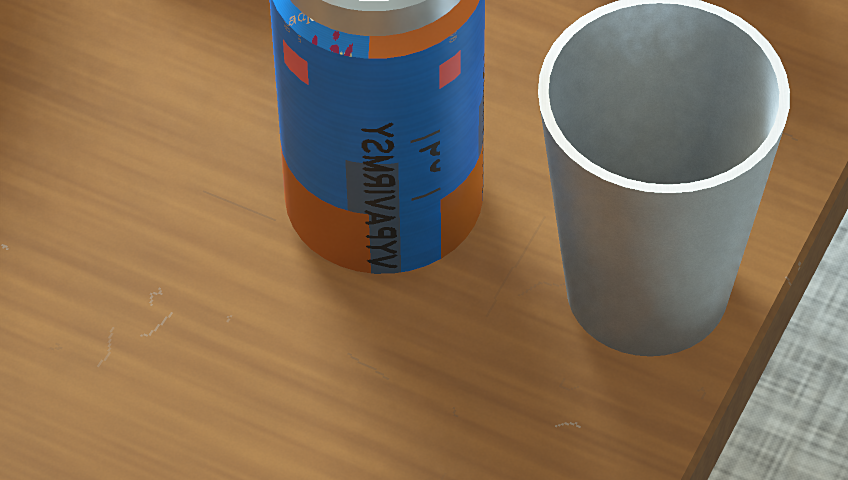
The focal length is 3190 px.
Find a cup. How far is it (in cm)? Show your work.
Pixel: (658, 127)
Edges: (550, 178), (767, 178)
Size in the image = 767 - 550 = 217 px
Actual size ≈ 6.3 cm
Depth = focal length * actual size / size in the image = 3190 * 6.3 / 217 = 92.6 cm
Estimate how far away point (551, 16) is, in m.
1.062
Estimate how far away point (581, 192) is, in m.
0.914
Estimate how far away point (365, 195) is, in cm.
96.1
